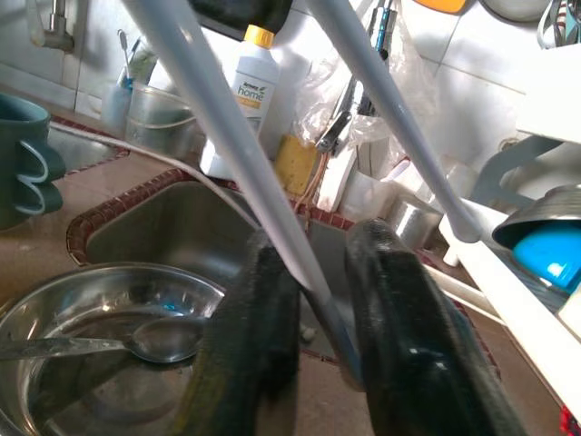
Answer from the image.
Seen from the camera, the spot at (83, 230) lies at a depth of 33.4 cm.
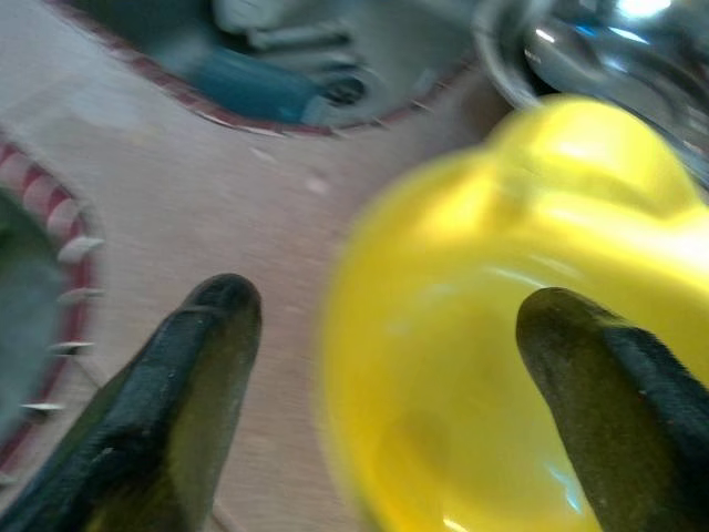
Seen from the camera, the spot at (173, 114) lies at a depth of 20.3 cm.
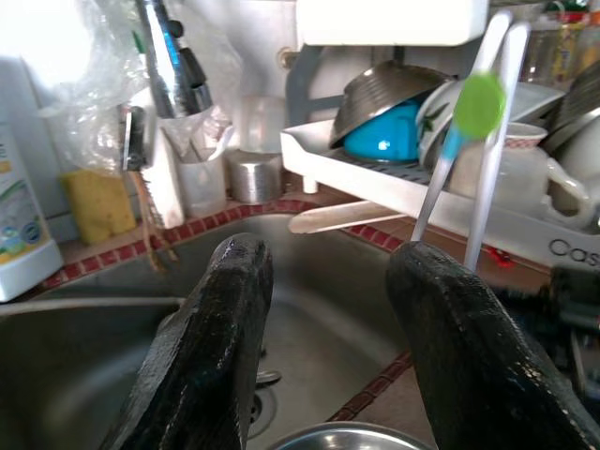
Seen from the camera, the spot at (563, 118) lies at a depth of 40.1 cm.
